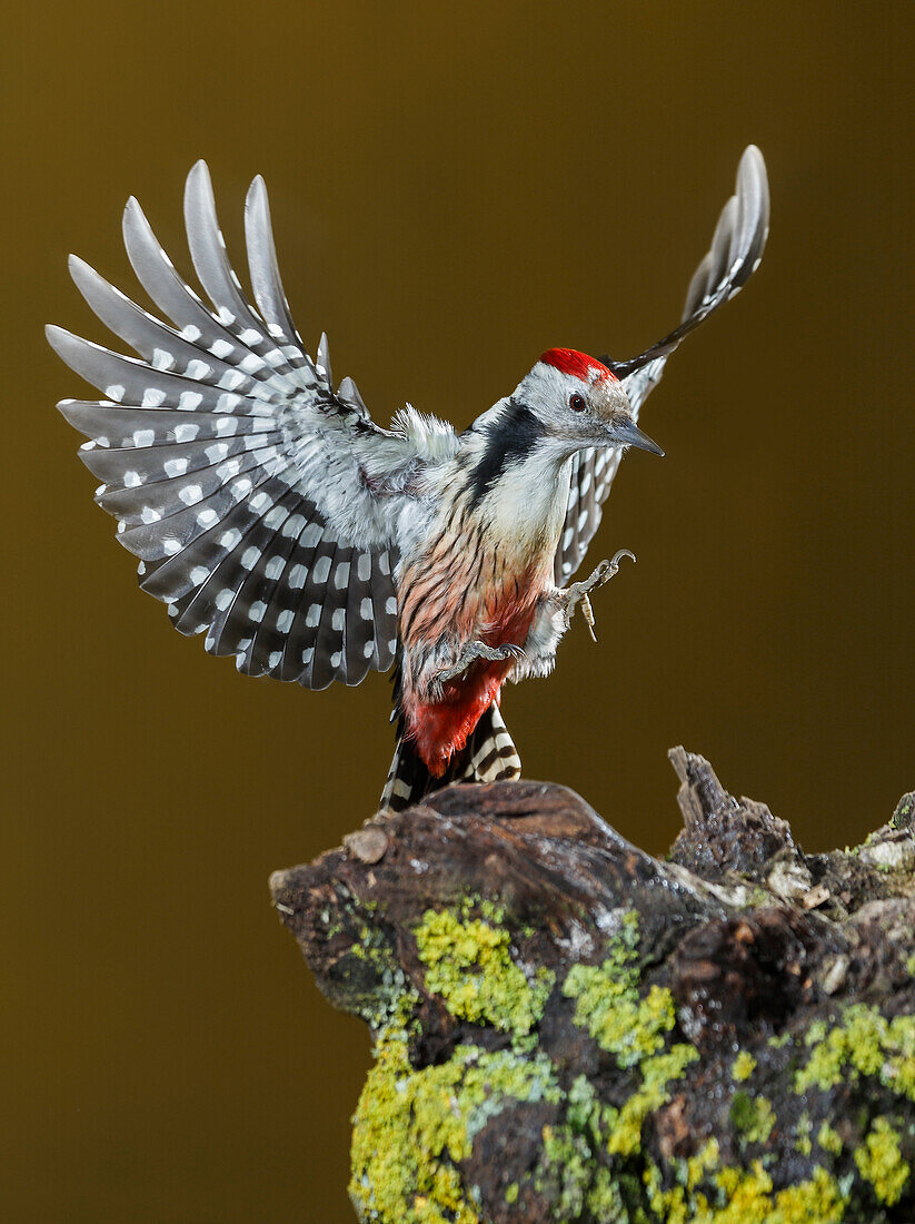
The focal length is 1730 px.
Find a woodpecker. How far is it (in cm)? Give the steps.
Position in the image: (361, 493)
Endpoints: (58, 405), (620, 558)
Span in pixels = √((620 - 58)² + (558 - 405)²) = 582 px
Real span ≈ 19.5 cm
Distance from the camera = focal length · real span / span in pixels = 1730 · 19.5 / 582 = 58.0 cm
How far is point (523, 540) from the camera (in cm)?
58.0
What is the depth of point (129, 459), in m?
0.550
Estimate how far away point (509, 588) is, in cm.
58.5
